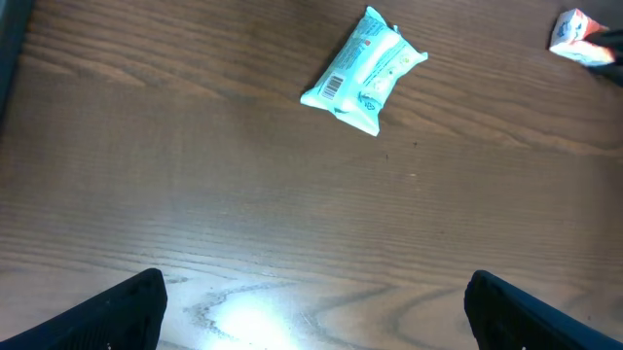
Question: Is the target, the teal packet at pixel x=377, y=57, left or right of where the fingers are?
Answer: Right, as far as I can tell.

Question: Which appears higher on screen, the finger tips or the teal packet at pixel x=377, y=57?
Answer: The teal packet at pixel x=377, y=57 is higher in the picture.

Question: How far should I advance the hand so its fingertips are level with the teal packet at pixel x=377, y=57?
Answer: 26.8 cm forward.

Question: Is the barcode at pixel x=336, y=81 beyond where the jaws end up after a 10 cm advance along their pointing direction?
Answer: yes

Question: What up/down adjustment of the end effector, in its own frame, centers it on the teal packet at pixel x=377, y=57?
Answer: Around 3.9 cm up, I think.

